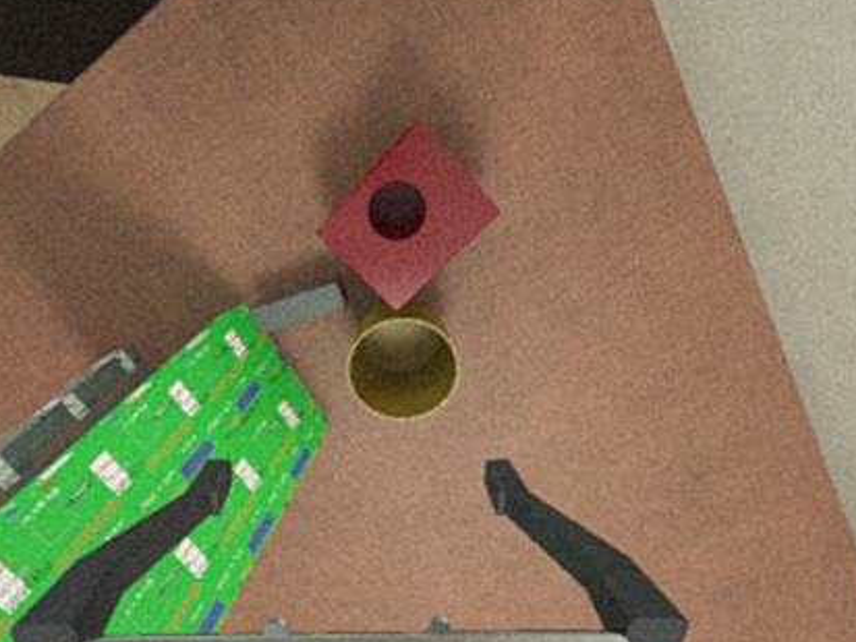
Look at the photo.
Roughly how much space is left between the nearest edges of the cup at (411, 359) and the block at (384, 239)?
0.4 cm
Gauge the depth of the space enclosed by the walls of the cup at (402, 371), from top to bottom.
5.3 cm
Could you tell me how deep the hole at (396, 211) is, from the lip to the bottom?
3.2 cm
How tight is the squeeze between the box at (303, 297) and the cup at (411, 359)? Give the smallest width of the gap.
1.3 cm
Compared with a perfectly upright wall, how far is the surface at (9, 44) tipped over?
0°
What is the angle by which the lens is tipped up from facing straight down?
20°
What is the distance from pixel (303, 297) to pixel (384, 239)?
7.1 cm
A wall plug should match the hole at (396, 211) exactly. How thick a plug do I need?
2.9 cm
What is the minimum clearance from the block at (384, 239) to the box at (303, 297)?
2.0 cm
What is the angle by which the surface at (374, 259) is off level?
0°
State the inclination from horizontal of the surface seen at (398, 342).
0°
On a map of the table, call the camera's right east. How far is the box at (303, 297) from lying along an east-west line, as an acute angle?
16°
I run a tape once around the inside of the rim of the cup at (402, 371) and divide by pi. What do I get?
6.1 cm
